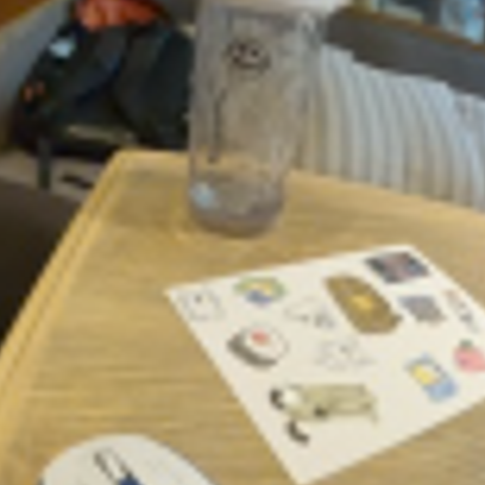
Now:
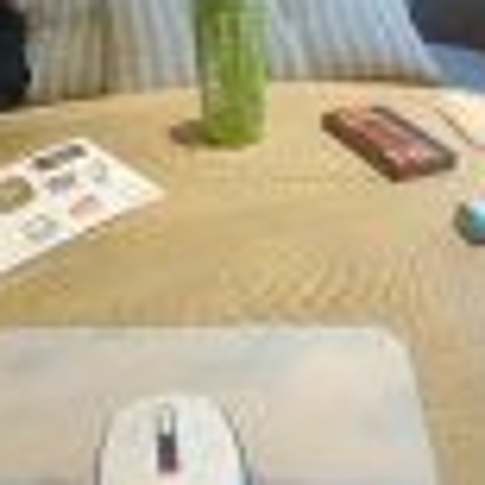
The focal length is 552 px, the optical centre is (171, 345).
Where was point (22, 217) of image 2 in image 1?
[397, 348]
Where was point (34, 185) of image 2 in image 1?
[389, 301]
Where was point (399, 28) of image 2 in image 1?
out of view
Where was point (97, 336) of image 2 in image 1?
out of view
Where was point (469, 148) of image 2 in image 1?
out of view
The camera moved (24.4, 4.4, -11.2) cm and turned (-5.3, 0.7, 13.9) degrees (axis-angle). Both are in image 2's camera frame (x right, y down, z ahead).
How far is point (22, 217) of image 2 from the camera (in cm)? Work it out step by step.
Same point in image 1: (397, 348)
Lens distortion: too large to triangulate
Estimated depth ≈ 42.2 cm
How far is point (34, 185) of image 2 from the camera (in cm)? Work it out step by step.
Same point in image 1: (389, 301)
Lens distortion: too large to triangulate
Estimated depth ≈ 45.6 cm
